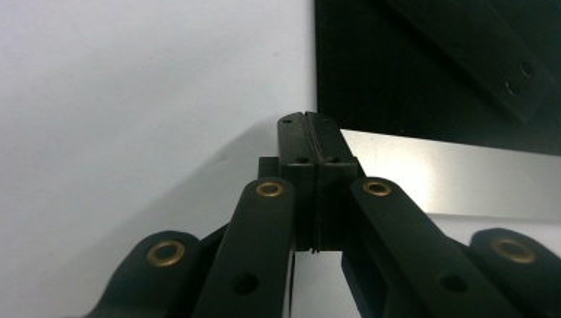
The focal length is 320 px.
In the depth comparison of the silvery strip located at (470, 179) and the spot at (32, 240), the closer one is the spot at (32, 240).
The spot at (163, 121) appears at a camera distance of 0.10 m.
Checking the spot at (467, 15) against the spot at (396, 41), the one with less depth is the spot at (396, 41).
